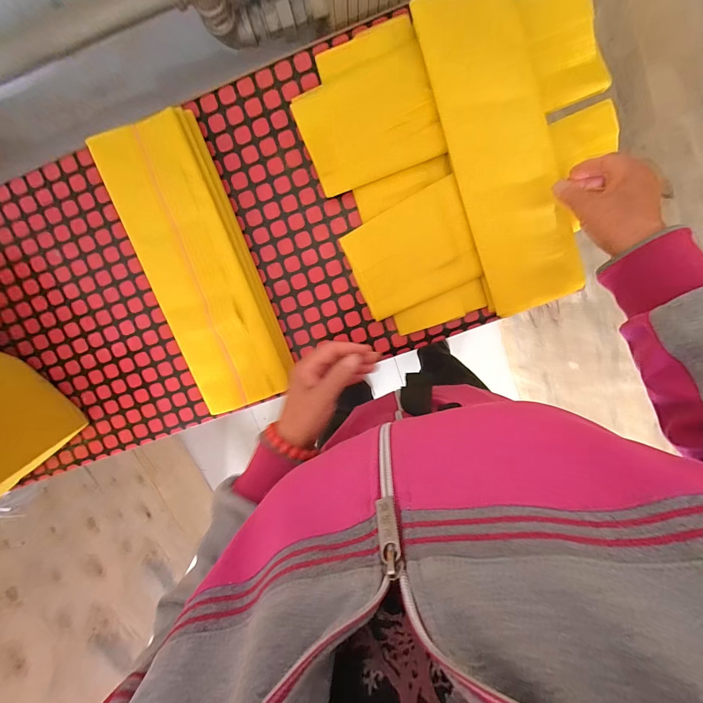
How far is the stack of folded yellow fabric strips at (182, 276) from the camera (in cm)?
42.5
